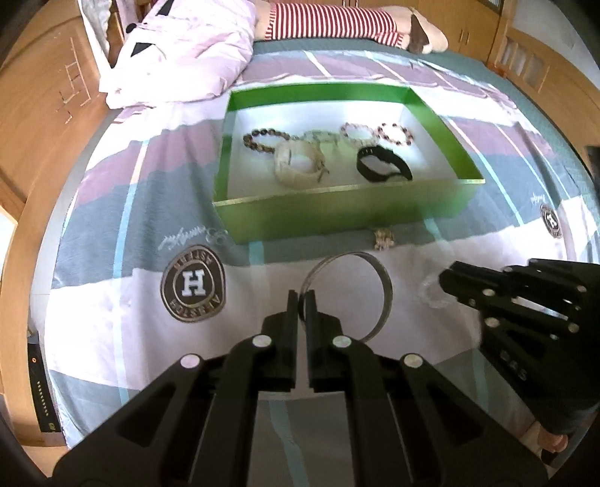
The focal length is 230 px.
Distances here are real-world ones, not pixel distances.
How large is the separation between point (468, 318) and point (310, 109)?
0.342 m

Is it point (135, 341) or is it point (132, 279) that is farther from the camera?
point (132, 279)

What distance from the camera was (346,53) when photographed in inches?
20.47

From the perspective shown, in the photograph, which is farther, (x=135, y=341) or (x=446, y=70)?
(x=446, y=70)

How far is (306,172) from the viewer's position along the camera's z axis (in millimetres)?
272

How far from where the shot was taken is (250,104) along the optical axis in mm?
283

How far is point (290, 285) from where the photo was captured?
211mm

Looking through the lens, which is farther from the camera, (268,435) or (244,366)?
(268,435)

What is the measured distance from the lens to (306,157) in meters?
0.281

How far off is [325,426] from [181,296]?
0.184 meters

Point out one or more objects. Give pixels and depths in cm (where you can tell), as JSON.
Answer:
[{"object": "pink quilt", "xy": [180, 56], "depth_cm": 34.4}, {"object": "striped plush", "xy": [338, 18]}, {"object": "small clear ring", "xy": [218, 237]}, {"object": "black band", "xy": [384, 169]}, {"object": "thin silver bangle", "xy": [386, 292]}, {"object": "white bangle", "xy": [298, 164]}]

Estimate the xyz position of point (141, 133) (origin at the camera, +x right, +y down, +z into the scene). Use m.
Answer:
(-0.317, -0.210, 0.347)

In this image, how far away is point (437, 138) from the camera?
9.86 inches

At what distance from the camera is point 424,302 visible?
200 millimetres

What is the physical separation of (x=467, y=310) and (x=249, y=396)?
24.2 cm

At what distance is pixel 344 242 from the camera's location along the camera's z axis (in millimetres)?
232

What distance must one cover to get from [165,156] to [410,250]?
14.47 inches

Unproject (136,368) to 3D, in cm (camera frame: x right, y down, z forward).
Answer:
(-16.8, 13.3, 16.5)
